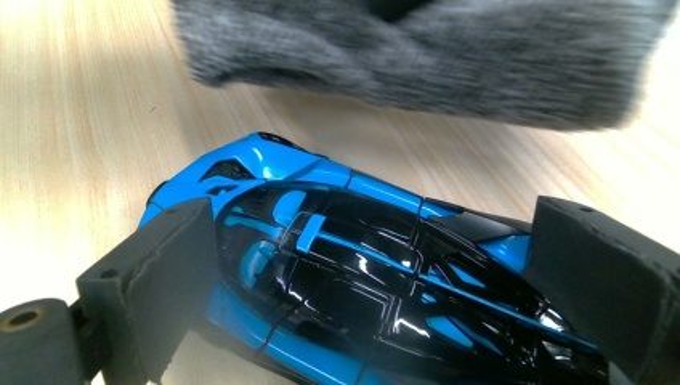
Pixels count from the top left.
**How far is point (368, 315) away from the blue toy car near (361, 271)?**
10 millimeters

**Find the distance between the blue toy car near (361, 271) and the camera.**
82 millimeters

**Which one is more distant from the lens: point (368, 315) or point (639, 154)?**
Point (639, 154)

